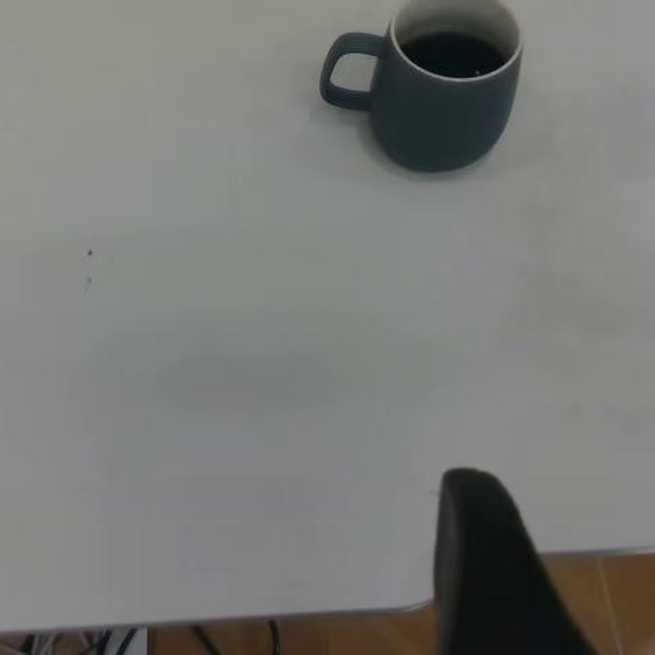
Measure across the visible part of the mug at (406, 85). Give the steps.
Actual size ≈ 13.3 cm
Opposite edges: (319, 85), (516, 85)
Size in pixels = 516 − 319 = 197 px
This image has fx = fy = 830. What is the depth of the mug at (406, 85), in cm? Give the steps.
Depth = focal length × actual size ÷ size in pixels = 830 × 13.3 ÷ 197 = 56.0 cm
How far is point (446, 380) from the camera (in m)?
0.506
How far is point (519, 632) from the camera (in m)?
0.084
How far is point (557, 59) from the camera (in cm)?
61.3
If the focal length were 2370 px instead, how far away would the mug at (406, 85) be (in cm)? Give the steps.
Depth = focal length × actual size ÷ size in pixels = 2370 × 13.3 ÷ 197 = 160.0 cm
